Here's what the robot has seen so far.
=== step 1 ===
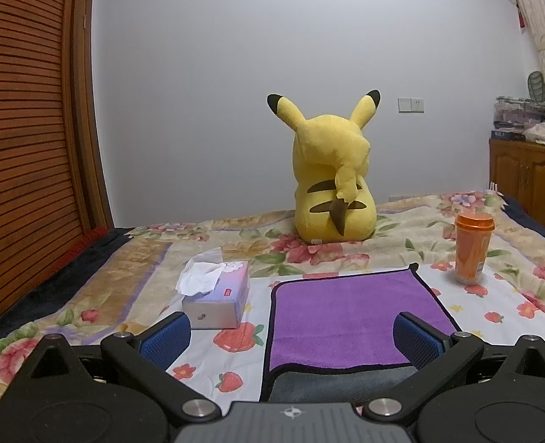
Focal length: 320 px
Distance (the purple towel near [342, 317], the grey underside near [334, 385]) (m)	0.169
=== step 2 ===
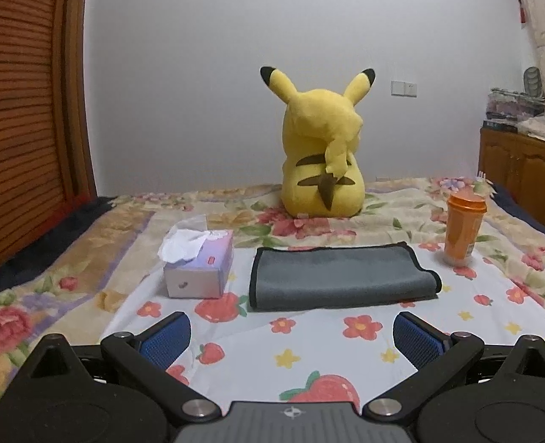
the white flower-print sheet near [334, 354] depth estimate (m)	0.351
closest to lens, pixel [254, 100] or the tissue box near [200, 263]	tissue box near [200, 263]
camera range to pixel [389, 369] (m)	0.316
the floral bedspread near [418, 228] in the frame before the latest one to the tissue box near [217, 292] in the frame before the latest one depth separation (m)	0.398
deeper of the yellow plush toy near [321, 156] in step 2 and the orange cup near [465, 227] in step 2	yellow plush toy
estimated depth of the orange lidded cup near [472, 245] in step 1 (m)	0.499
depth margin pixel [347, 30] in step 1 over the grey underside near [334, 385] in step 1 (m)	1.264
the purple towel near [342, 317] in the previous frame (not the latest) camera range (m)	0.481
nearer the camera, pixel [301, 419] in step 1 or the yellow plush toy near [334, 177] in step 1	pixel [301, 419] in step 1
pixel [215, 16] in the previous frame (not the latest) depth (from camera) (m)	1.576
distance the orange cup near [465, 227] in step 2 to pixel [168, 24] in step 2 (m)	1.832
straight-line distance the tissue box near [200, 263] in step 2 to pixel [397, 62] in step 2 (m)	1.752
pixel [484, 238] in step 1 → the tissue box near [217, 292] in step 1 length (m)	0.483
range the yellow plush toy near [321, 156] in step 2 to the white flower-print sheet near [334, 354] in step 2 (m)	0.577
